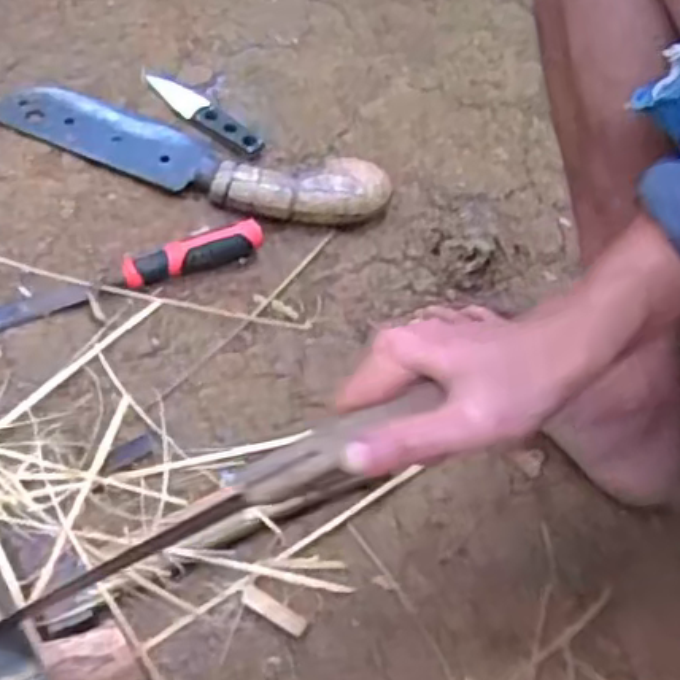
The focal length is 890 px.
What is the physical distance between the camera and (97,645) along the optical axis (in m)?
0.55

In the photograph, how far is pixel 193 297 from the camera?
74.2 centimetres

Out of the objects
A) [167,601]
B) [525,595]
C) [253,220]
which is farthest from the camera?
[253,220]

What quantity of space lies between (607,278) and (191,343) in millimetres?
369

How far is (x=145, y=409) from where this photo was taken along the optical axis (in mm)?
679

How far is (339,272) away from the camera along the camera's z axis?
784 mm

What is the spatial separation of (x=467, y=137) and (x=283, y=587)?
1.572 ft

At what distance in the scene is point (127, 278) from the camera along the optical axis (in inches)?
28.59

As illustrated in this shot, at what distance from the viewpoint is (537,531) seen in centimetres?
70.0

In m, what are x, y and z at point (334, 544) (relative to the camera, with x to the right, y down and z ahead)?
(-0.006, 0.141, 0.653)

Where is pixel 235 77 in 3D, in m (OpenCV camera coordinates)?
(-0.105, -0.267, 0.880)

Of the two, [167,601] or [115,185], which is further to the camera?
[115,185]

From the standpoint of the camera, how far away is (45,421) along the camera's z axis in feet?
2.14

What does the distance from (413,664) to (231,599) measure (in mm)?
128

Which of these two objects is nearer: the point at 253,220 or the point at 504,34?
the point at 253,220

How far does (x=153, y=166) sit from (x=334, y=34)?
28.5 cm

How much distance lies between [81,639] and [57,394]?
0.624 feet

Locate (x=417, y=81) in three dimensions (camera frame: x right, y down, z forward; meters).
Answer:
(0.080, -0.271, 0.930)

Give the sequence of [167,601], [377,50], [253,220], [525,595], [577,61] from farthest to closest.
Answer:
[377,50]
[253,220]
[525,595]
[167,601]
[577,61]

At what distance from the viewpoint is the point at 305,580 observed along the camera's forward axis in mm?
636

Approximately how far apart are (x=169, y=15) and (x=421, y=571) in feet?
2.03

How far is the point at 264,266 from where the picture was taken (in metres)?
0.77

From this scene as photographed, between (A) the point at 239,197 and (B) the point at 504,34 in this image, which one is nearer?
(A) the point at 239,197
